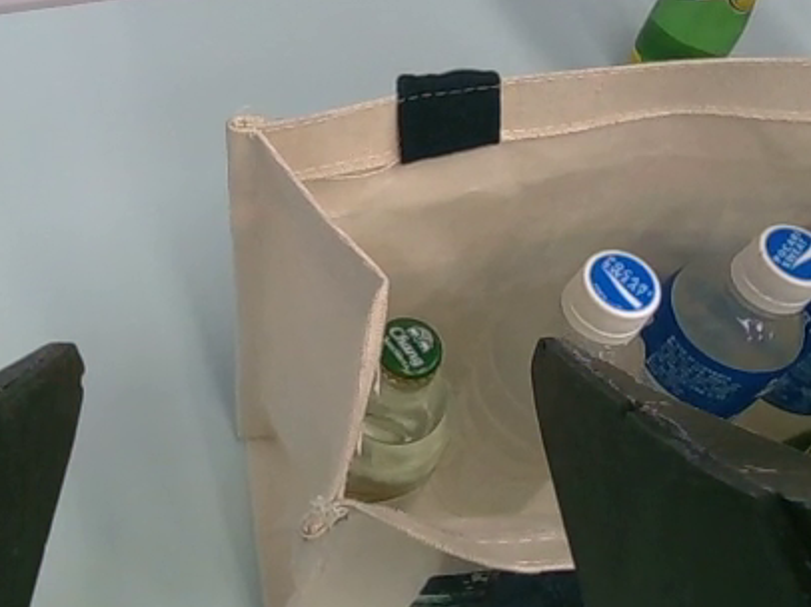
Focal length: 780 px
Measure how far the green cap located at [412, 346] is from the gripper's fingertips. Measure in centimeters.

Something like 16.1 cm.

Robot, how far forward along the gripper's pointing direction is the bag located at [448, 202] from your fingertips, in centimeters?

Still 12.6 cm.

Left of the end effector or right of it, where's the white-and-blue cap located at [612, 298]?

The white-and-blue cap located at [612, 298]? right.

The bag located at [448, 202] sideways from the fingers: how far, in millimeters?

Approximately 53 mm to the right.

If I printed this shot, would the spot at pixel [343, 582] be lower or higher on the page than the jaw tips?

In the shot, the spot at pixel [343, 582] appears lower than the jaw tips.

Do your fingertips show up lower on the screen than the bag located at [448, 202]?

Yes.

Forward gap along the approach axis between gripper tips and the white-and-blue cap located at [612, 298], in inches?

Something like 3.4 in.

